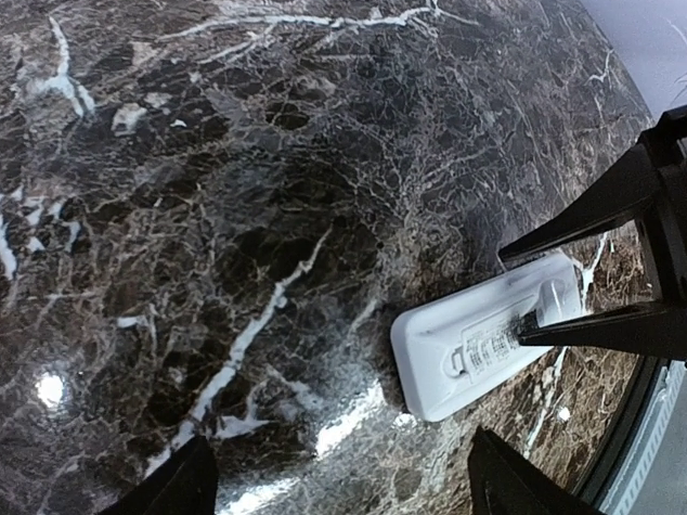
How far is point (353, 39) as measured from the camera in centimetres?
18.2

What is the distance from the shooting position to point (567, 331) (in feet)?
0.425

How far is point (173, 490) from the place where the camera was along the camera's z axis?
0.065 meters

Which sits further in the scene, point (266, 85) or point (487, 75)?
point (487, 75)

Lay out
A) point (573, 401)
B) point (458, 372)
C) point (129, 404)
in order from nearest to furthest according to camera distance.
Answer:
point (129, 404) < point (458, 372) < point (573, 401)

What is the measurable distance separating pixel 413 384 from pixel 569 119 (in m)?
0.263

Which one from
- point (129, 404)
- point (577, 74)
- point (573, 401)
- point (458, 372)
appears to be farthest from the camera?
point (577, 74)

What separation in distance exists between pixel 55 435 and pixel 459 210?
0.684ft

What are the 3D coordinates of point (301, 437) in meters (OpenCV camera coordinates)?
(-0.016, 0.071, 0.134)

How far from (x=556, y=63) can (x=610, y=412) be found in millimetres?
308

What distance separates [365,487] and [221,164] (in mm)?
149

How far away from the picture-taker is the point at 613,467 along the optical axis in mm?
217

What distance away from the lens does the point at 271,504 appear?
4.86 inches

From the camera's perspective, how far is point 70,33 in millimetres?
121

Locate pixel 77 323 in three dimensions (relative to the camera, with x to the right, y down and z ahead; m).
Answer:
(-0.096, 0.024, 0.109)

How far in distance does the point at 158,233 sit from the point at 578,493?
1.010 ft

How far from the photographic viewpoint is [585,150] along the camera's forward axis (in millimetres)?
263

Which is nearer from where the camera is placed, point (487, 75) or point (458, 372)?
point (458, 372)

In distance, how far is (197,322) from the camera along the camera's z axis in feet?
0.419

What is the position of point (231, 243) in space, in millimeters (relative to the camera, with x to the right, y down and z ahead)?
(-43, -5, 138)

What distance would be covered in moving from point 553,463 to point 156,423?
0.227 metres

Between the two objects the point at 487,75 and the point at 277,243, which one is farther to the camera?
the point at 487,75

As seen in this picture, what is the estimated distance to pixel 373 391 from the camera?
149 millimetres
